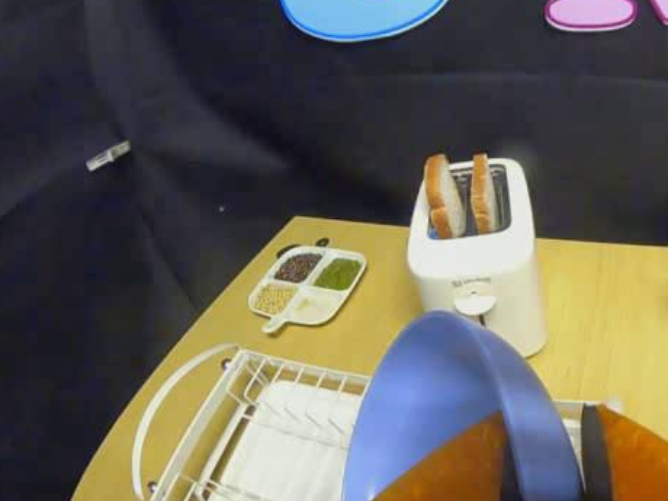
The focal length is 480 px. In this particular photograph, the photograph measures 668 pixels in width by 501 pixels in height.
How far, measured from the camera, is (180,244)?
1093 millimetres

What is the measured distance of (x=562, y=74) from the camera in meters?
0.529

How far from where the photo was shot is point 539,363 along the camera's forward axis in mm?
486

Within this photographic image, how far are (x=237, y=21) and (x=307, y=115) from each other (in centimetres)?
22.8

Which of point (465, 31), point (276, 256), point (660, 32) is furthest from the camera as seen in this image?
point (276, 256)

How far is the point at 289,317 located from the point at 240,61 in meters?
0.478

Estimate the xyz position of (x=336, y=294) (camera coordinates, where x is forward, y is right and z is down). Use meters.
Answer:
(0.660, 0.001, 0.067)

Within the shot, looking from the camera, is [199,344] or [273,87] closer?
[199,344]

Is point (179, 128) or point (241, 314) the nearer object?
point (241, 314)

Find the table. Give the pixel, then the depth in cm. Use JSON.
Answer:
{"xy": [665, 363], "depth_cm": 41.2}

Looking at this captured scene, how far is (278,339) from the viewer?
0.635 m

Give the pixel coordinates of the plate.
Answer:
(447,407)

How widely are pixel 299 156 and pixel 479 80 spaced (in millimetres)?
362

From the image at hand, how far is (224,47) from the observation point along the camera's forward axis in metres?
0.751

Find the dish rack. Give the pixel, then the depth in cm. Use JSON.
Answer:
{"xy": [259, 436], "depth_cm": 49.8}

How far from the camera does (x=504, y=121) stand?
2.015 ft

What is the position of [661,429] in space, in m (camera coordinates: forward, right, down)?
(0.355, 0.294, 0.214)

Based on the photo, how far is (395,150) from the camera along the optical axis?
733 mm

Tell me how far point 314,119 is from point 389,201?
0.667 ft

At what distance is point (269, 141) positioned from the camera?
854mm
